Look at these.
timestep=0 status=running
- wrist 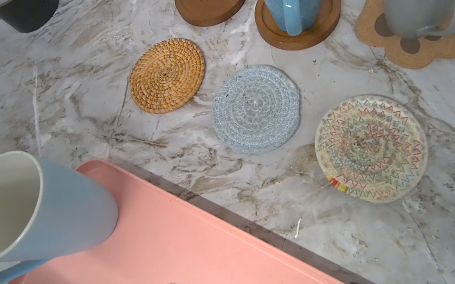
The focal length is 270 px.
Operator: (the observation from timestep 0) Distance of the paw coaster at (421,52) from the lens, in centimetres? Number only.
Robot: 26.8
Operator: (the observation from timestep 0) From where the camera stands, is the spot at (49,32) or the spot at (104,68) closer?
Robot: spot at (104,68)
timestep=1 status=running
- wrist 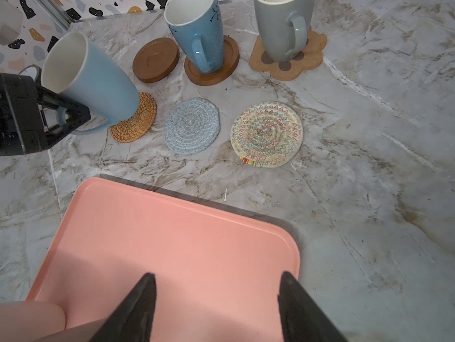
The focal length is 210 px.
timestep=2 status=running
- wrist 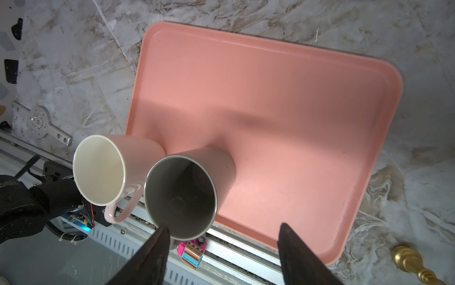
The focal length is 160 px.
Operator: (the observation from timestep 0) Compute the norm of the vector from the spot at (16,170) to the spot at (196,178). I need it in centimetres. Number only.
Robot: 16.0
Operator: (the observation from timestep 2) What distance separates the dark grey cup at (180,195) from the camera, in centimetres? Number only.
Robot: 21.7
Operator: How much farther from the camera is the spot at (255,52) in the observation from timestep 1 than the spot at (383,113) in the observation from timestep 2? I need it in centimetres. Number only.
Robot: 16.8
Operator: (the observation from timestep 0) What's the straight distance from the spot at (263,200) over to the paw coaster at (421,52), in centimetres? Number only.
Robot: 22.7
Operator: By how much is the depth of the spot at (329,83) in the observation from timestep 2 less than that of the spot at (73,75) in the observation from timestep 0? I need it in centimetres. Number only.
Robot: 21.6
